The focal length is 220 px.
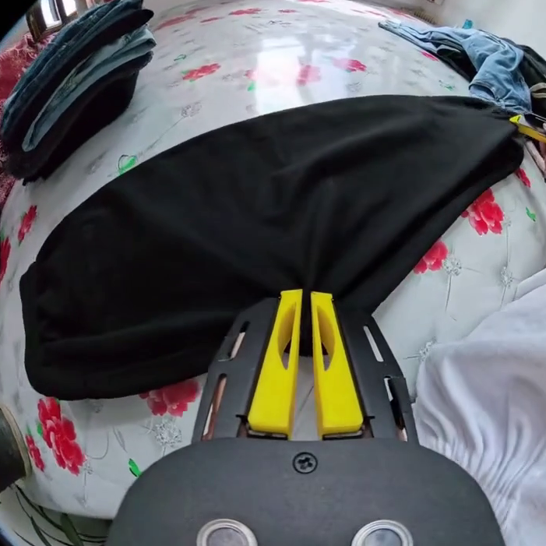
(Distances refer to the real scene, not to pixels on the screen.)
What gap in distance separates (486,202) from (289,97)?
414 mm

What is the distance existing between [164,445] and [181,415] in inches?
2.25

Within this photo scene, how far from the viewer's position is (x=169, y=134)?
32.9 centimetres

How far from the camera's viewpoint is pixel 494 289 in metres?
0.23

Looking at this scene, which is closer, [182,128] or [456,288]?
[456,288]

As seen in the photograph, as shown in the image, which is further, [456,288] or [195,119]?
[195,119]

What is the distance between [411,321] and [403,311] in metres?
0.02

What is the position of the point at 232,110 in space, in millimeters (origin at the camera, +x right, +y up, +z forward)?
(-82, 287, 335)

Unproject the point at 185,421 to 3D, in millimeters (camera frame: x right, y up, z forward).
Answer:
(-107, -164, 207)

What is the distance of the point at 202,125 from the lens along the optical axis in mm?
328

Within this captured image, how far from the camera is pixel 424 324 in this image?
8.71 inches

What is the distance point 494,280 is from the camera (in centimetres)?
22.9

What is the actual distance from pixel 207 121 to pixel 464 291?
490mm

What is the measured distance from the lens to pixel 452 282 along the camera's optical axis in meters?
0.23

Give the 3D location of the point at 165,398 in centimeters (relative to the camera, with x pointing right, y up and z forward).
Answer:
(-13.4, -14.3, 22.1)

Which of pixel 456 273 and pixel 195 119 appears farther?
pixel 195 119

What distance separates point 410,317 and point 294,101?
405mm

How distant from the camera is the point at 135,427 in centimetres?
21.4

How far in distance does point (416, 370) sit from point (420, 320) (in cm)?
6.2

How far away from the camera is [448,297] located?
0.749 feet

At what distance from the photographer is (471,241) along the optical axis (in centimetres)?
24.9
